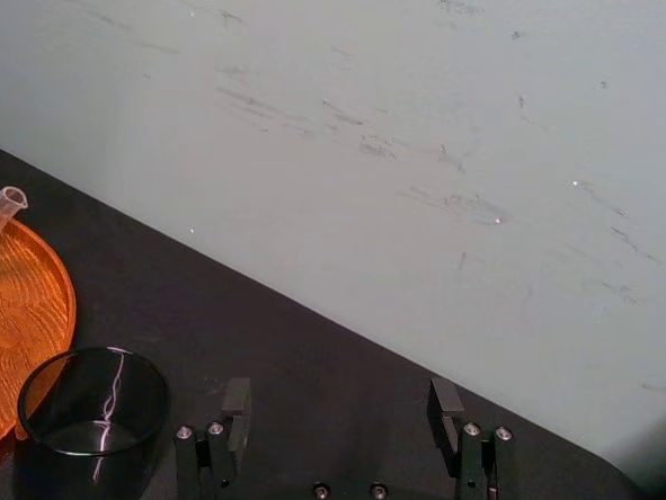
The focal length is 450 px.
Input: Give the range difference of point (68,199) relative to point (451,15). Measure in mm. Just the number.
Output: 136
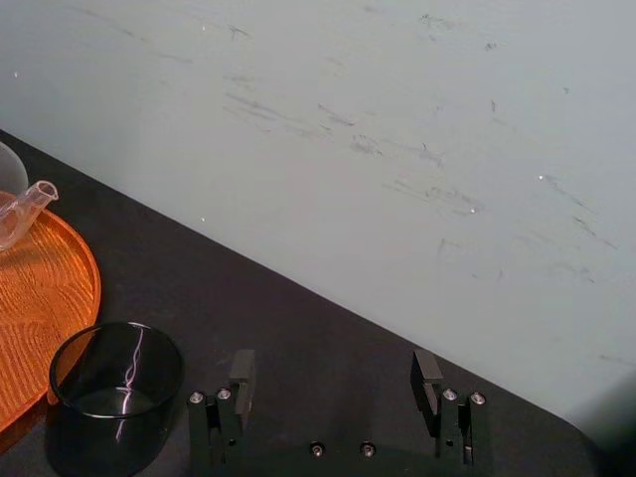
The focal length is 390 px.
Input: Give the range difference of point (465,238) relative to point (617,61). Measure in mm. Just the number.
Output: 87
